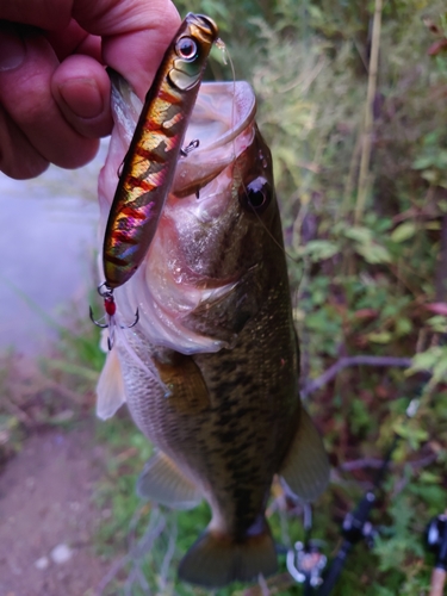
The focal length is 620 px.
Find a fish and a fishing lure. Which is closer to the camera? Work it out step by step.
Fish: pixel (215, 341), depth ≈ 31.6 cm
Fishing lure: pixel (153, 156), depth ≈ 22.8 cm
Depths: 22.8 < 31.6
Closer to the camera: fishing lure
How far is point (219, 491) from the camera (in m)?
0.402
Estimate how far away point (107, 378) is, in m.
0.369
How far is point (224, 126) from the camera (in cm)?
27.5
